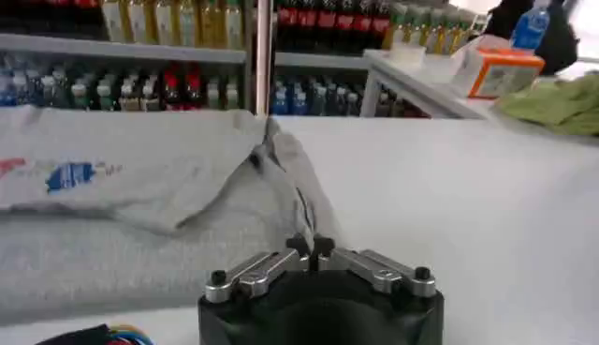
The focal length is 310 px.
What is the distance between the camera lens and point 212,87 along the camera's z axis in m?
1.161

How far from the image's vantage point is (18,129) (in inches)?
12.61

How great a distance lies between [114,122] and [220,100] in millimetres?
835

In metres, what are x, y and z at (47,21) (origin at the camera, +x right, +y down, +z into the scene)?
(-0.775, -0.473, 0.928)

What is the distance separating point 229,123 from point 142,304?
0.246 metres

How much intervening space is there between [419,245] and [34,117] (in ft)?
1.389

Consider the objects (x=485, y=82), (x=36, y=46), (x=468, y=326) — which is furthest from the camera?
(x=36, y=46)

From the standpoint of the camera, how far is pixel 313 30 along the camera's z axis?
1.115 meters

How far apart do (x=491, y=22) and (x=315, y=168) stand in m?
1.037

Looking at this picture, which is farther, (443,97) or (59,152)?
(443,97)

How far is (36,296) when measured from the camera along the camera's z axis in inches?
6.81

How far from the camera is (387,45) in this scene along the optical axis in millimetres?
1198

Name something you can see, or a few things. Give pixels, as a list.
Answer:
- cloth [311,246]

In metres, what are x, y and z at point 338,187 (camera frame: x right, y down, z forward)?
(0.034, 0.010, 0.303)

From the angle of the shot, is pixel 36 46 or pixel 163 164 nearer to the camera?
pixel 163 164

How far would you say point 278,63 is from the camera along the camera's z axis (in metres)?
1.103

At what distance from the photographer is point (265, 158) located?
0.300 metres

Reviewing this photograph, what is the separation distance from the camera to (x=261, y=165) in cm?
30.3
